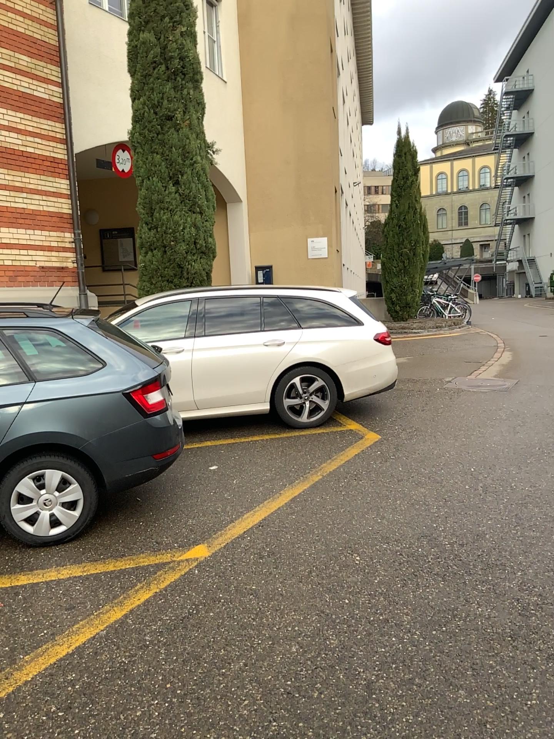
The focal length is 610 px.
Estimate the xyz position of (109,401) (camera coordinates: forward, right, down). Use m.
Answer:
(3.84, -1.04, 0.25)

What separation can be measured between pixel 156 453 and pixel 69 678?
1.72m

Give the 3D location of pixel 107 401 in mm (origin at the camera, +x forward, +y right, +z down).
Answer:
(3838, -1056, 249)

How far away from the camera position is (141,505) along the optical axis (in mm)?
4406

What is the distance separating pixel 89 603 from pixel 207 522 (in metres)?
1.08

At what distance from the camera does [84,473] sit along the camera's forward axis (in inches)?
150

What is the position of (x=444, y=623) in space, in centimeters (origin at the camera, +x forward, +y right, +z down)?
(281, 77, 120)

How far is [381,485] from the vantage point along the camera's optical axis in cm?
455

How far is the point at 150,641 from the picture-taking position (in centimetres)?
278

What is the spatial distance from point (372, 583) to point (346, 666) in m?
0.69

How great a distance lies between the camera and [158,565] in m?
3.48

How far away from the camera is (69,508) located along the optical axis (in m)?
3.80

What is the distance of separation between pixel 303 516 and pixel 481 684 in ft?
5.88

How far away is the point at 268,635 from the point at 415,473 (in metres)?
2.27

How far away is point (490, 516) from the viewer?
395 centimetres

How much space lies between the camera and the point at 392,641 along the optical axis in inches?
106

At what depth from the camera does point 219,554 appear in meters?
3.59
